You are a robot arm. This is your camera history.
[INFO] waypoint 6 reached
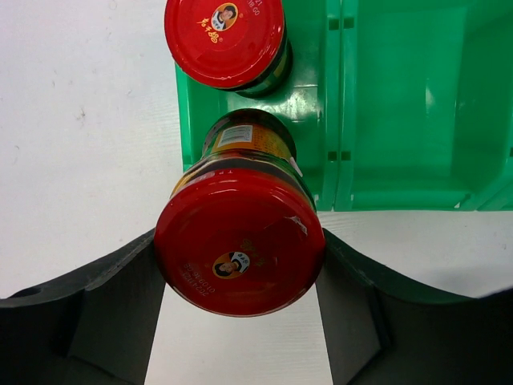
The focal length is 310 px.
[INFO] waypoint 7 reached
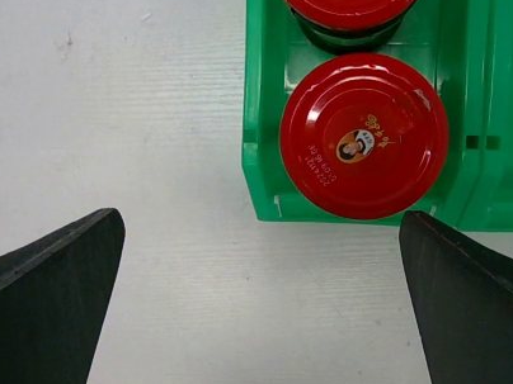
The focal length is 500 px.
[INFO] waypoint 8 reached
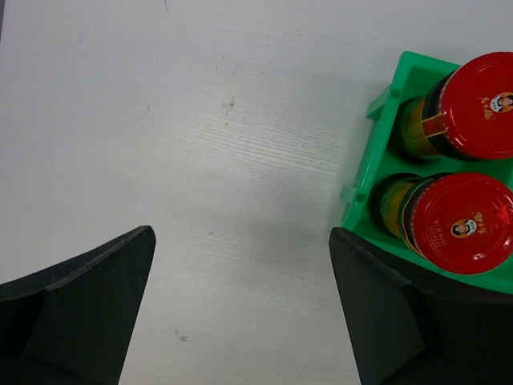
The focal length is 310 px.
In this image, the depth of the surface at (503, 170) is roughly 26 centimetres.
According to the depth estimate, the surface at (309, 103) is 34 centimetres from the camera.
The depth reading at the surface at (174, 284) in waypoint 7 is 36 centimetres.
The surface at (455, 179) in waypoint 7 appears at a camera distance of 25 centimetres.
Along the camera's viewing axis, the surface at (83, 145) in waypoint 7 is 36 centimetres out.
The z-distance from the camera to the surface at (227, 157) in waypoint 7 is 34 centimetres.
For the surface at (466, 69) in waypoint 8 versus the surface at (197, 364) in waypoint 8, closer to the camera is the surface at (466, 69) in waypoint 8.
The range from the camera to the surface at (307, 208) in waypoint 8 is 34 centimetres.
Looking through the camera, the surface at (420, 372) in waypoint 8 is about 7 centimetres away.
